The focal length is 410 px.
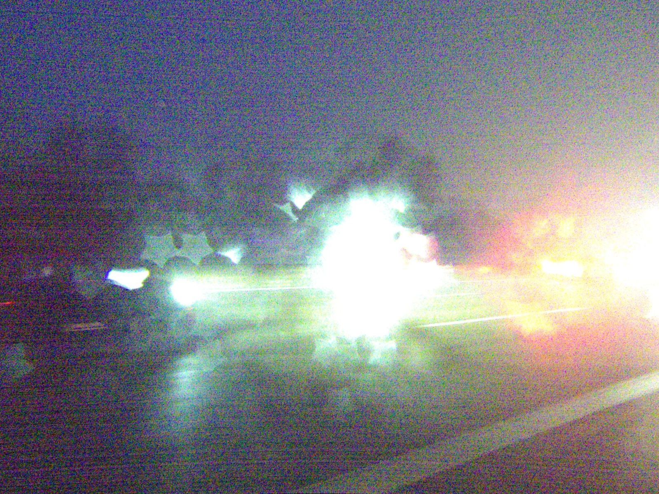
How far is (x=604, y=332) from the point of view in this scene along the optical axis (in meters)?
7.59

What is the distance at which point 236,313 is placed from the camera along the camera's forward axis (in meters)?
8.77

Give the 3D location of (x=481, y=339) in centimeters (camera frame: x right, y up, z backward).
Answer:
(256, -151, -690)

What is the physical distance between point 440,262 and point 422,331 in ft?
46.7

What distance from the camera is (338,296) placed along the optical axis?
39.0 feet

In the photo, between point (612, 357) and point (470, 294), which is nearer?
point (612, 357)

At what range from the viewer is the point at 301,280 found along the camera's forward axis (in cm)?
1634

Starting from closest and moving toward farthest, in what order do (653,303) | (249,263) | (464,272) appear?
(653,303), (249,263), (464,272)

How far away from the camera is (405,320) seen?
27.8 ft

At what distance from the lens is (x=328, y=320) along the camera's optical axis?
828 cm

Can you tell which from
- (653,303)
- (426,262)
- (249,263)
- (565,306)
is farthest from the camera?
(426,262)

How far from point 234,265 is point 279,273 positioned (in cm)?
187

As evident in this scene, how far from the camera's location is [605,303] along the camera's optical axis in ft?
41.0

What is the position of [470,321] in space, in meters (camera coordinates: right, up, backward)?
(2.96, -1.50, -8.58)

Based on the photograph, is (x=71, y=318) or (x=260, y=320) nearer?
(x=71, y=318)

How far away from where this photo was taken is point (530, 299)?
12.6m

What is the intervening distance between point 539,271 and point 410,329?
53.9 feet

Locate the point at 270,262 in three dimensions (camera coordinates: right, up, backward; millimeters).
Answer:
(-2794, -702, -18973)

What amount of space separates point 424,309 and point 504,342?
11.2 feet

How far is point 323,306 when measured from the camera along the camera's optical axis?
10279 mm

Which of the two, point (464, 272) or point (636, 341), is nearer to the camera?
point (636, 341)

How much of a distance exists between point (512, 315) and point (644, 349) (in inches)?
121

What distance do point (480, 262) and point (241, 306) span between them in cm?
1681
